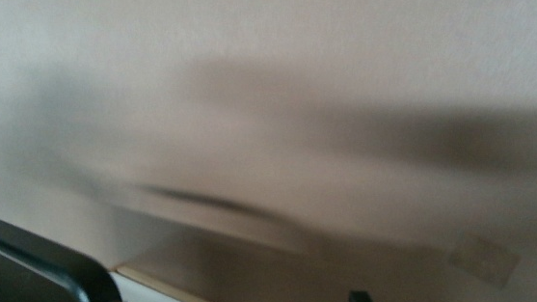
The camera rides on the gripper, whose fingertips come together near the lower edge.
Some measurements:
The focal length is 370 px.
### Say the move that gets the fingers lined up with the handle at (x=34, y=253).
Roughly 12.3cm left and 0.1cm up.

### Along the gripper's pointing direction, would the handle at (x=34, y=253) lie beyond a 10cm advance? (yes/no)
No.

